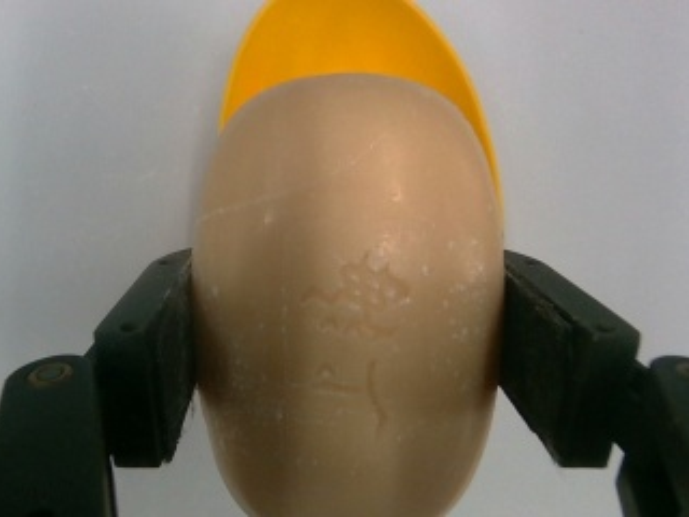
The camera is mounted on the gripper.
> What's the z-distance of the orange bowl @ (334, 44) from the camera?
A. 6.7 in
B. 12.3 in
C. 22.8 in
A
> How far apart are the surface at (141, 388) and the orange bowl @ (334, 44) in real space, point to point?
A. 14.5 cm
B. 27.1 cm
A
